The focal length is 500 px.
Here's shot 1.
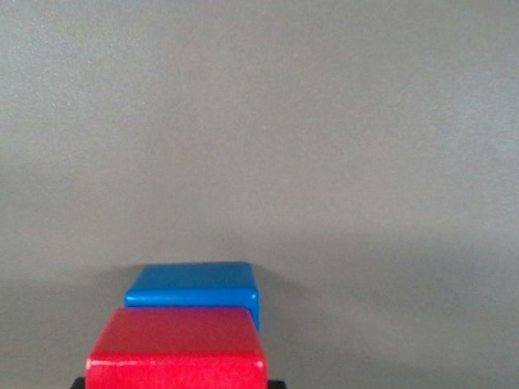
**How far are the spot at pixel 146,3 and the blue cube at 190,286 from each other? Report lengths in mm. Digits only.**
123

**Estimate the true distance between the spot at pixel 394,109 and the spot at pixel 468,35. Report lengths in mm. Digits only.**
44

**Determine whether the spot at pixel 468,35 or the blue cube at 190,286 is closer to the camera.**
blue cube at 190,286

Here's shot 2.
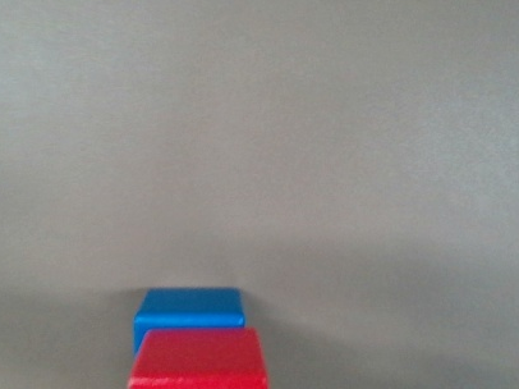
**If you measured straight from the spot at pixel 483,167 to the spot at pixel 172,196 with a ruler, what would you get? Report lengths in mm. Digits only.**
165

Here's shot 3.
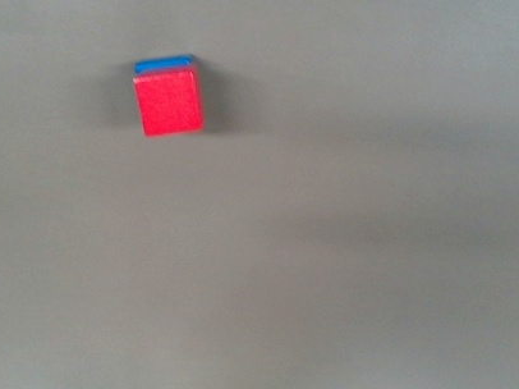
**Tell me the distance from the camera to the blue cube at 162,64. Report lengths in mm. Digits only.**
441

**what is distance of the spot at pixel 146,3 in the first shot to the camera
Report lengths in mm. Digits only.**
215

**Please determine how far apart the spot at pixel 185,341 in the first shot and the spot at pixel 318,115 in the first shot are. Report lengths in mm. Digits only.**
122

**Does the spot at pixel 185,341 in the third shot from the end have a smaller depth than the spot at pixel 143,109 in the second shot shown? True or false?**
True

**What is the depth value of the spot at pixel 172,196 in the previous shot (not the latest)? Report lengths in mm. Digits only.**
258

